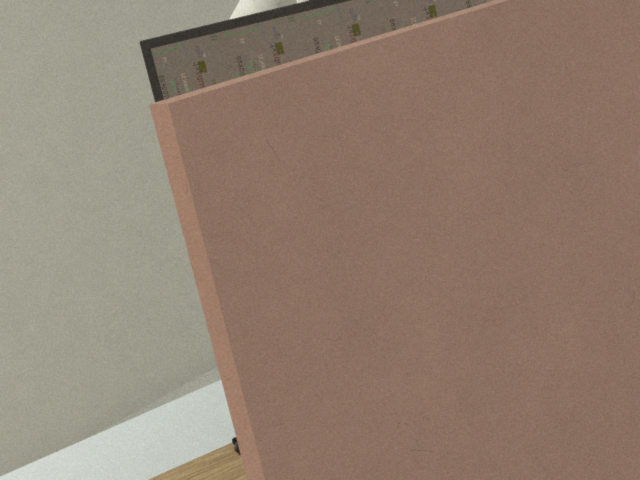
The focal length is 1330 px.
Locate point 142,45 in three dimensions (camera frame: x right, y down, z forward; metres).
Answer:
(-0.168, -0.184, 1.254)

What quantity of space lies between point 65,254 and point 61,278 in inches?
2.87

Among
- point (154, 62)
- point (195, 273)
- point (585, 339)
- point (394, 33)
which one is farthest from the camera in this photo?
point (154, 62)

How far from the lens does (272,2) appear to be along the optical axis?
1.519m

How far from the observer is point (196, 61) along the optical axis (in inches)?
49.67

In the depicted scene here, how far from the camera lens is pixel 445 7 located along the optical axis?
127.5 centimetres

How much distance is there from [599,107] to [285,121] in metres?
0.226

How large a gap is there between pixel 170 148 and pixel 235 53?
624mm

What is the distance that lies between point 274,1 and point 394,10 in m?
0.279

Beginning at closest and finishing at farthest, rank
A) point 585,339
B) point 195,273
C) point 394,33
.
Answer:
point 195,273
point 394,33
point 585,339

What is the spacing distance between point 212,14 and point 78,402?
1354 mm

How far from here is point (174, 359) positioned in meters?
4.268

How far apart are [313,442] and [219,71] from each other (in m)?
0.631

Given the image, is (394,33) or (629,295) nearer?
(394,33)

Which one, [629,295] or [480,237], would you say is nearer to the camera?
[480,237]

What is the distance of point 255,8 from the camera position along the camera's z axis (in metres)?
1.547

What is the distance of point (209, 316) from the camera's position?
67.8cm

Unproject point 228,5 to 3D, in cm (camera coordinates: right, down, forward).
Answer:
(-30.7, -78.7, 445.6)

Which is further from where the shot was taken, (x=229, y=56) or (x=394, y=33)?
(x=229, y=56)

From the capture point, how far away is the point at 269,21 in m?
1.261

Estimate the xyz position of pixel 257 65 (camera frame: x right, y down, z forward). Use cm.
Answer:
(-6.0, -16.7, 126.8)

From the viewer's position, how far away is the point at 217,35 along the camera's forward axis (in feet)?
4.129

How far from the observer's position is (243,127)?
0.665 metres
